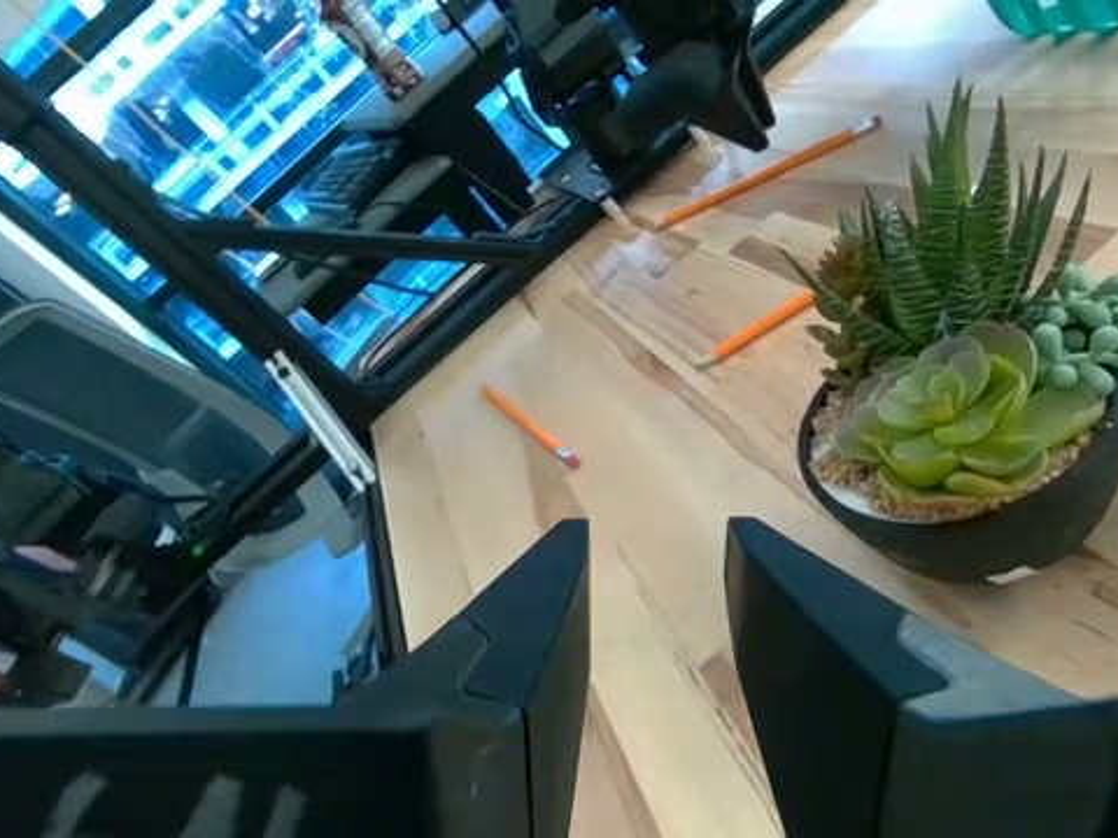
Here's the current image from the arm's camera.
Operator: In the real world, how wide is the plant at (956, 427), in centimetres? A rough figure will do.
Robot: 6
Operator: Pick the farther one: the pencil at (499, 399) or the plant at (956, 427).
Robot: pencil
Operator: So how far is the plant at (956, 427) from the pencil at (499, 399), in centimetres? A rough figure will do.
Robot: 41
